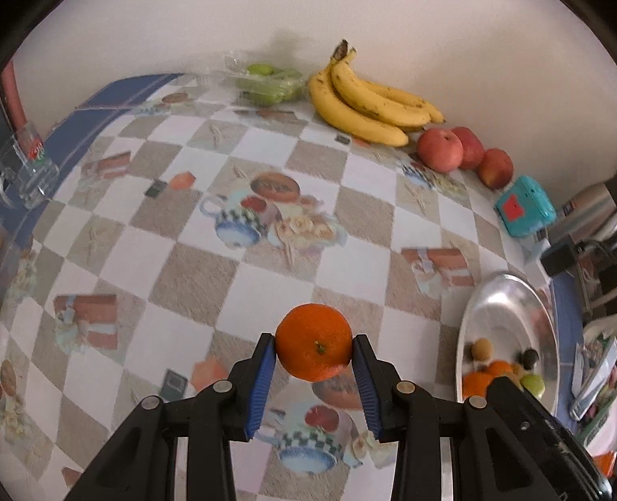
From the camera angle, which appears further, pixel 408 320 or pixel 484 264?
pixel 484 264

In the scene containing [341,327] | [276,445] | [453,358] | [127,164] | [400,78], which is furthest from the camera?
[400,78]

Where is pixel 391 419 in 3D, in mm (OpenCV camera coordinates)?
(27, 53, 62)

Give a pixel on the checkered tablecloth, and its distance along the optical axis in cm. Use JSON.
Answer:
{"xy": [194, 273], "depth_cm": 19.7}

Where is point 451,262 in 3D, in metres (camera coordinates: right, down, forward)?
(0.165, 0.011, 0.253)

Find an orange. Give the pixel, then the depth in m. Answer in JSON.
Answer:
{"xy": [313, 341], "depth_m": 0.104}

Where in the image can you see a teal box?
[524, 207]

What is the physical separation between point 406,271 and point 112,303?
284 mm

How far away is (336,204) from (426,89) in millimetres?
319

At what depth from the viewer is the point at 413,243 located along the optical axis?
25.4 centimetres

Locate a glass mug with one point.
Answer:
(27,169)

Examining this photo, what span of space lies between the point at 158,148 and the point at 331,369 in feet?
1.05

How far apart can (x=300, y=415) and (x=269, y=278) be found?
0.12m

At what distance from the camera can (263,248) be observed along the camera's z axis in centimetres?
22.0

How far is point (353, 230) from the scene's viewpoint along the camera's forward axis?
0.810ft

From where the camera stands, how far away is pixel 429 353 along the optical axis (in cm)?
19.8

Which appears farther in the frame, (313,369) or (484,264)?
(484,264)

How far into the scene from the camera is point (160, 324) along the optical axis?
0.17 meters

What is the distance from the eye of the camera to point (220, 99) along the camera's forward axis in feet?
1.11

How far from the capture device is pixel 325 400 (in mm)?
165

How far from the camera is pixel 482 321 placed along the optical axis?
8.79 inches
